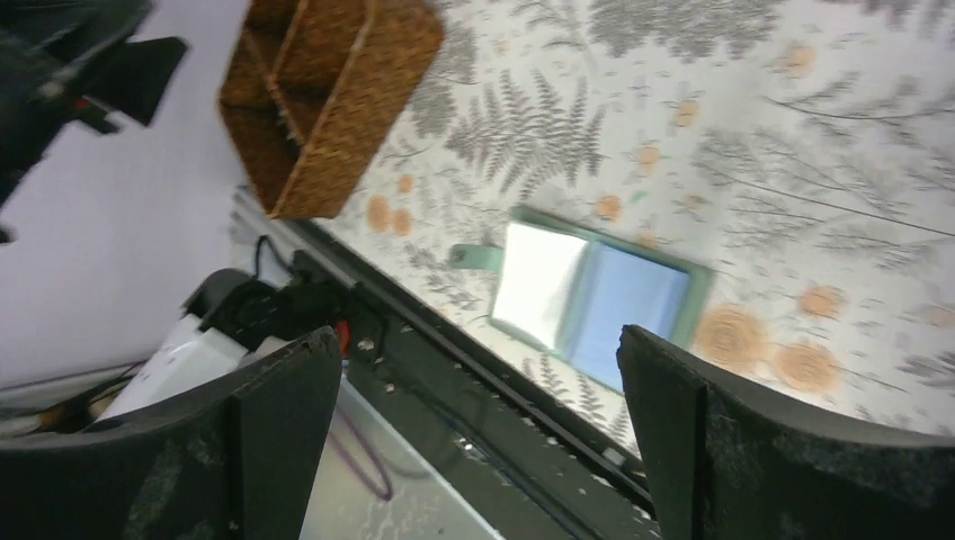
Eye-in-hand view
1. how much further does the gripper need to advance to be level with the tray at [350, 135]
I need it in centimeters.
31.7 centimeters
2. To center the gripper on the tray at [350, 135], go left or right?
Left
